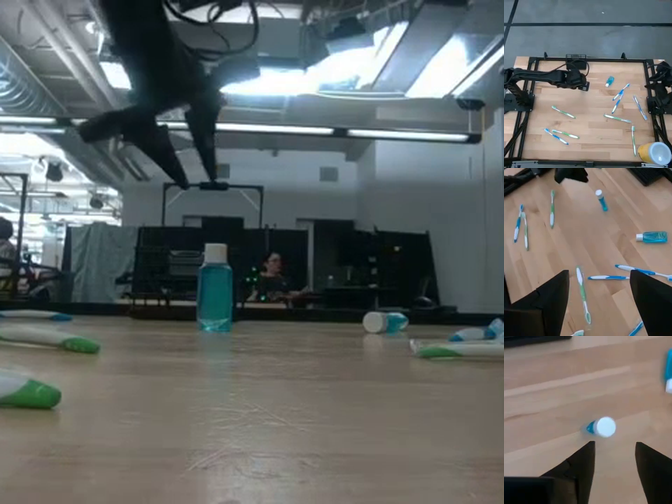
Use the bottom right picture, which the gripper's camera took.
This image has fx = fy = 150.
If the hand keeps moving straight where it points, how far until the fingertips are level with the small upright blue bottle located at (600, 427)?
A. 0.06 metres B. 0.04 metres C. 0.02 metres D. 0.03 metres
A
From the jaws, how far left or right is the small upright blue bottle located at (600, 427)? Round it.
Left 0.01 metres
